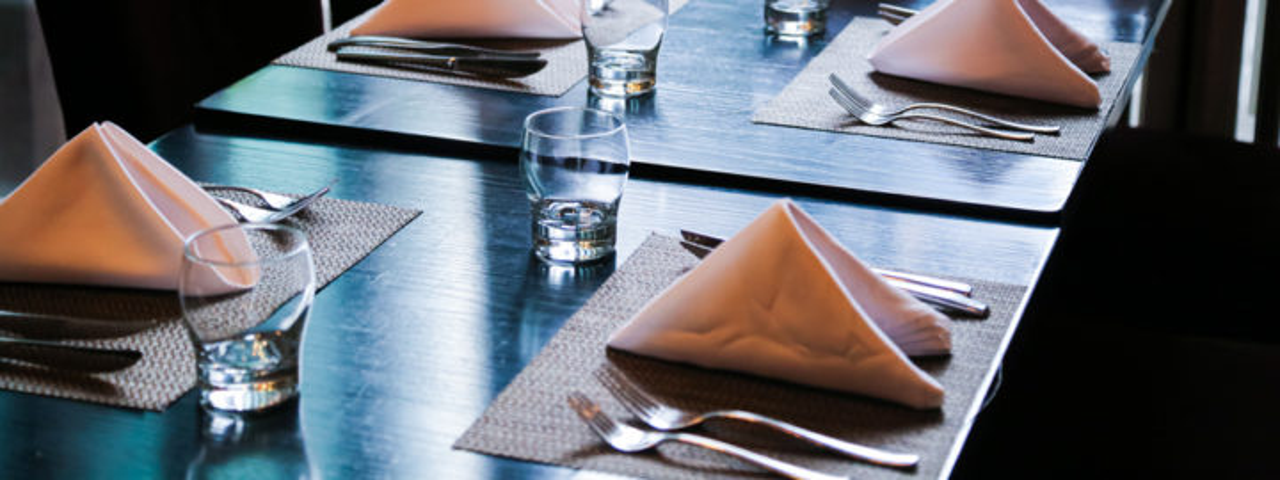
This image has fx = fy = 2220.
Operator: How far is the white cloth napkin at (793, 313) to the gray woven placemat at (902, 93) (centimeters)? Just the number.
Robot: 61
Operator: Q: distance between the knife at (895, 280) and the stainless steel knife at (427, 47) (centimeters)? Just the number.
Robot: 69
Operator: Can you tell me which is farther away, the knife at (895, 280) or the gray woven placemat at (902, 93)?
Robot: gray woven placemat
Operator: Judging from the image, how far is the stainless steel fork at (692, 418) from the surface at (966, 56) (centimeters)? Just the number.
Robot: 74
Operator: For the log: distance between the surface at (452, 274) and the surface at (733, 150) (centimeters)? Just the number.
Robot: 36
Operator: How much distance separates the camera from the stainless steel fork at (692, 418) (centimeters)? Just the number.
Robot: 142
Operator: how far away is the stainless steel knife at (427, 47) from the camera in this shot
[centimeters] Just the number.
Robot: 214
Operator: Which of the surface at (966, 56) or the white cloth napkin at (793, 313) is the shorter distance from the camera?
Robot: white cloth napkin at (793, 313)
